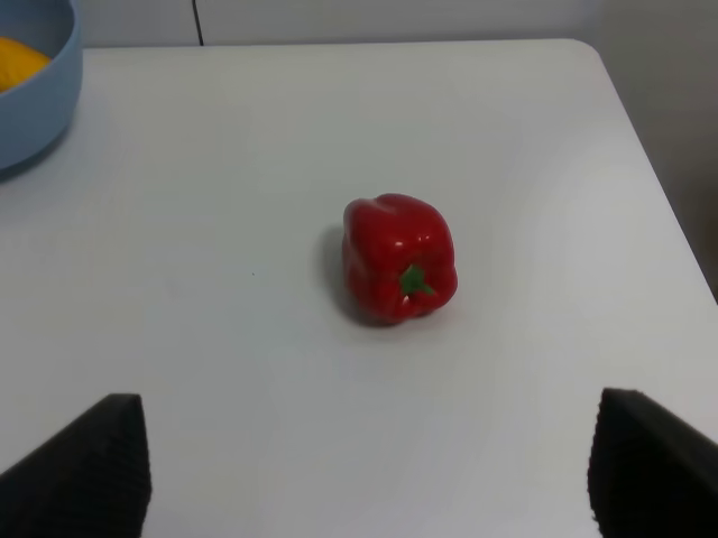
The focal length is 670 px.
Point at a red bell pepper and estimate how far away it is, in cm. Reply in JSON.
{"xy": [397, 249], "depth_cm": 42.9}
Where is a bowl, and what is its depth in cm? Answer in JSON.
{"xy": [38, 107], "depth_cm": 49.2}
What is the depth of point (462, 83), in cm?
64.3
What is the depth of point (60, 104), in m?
0.517
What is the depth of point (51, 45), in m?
0.563
